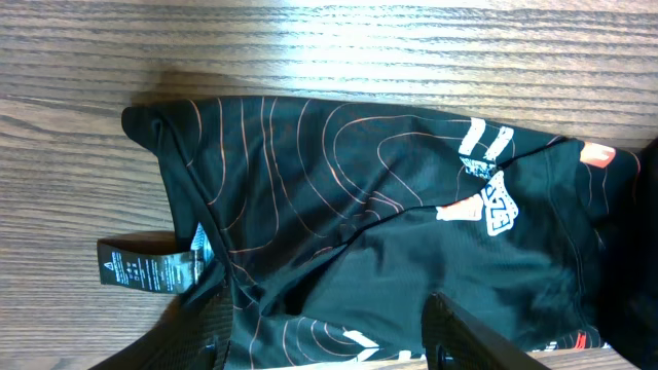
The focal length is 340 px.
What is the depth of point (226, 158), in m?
0.155
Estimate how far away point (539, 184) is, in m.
0.210
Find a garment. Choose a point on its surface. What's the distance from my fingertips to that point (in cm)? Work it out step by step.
Where the fingertips would meet: pixel (326, 304), depth ~ 9.5 cm
Garment: pixel (368, 206), depth ~ 18.1 cm
Forward = object depth - fingertip depth = 18.1 - 9.5 = 8.6 cm
Right of the fingertips ~ 2.2 cm
Down from the fingertips ~ -2.3 cm
Straight-line distance = sqrt(forward**2 + right**2 + down**2) = sqrt(8.6**2 + 2.2**2 + (-2.3)**2) = 9.2 cm
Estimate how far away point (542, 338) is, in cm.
24.9
